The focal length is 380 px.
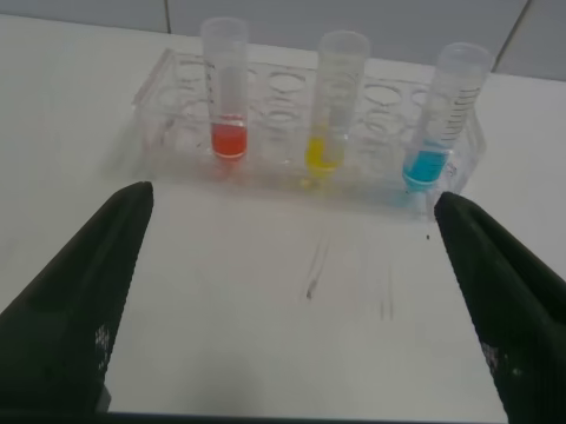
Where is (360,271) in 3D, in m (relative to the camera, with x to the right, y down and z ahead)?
(0.054, 0.042, 0.275)

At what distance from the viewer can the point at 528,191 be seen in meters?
0.343

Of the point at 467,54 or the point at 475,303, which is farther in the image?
the point at 467,54

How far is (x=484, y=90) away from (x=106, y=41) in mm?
457

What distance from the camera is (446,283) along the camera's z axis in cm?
27.2

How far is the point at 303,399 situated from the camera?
21.4cm

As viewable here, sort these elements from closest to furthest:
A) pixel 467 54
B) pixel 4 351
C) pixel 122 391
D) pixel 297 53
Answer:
pixel 4 351 → pixel 122 391 → pixel 467 54 → pixel 297 53

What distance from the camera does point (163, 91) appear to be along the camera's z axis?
12.42 inches

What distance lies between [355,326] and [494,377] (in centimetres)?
15.8

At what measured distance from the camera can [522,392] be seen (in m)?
0.081

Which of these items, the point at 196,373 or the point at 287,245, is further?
the point at 287,245

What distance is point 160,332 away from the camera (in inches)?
9.27

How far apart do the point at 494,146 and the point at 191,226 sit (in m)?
0.300

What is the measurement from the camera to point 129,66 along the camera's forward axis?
0.433 m

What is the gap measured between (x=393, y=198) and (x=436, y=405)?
6.11 inches

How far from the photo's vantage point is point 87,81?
41.2 centimetres

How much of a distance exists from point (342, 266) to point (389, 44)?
31.3 cm

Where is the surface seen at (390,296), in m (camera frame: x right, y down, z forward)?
(0.072, 0.057, 0.262)

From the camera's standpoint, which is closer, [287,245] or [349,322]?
[349,322]

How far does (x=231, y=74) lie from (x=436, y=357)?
8.72 inches

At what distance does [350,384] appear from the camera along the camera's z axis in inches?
8.73

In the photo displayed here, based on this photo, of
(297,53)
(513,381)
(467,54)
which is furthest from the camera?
(297,53)

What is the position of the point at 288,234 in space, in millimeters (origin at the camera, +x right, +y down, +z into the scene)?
(4, 18, 293)
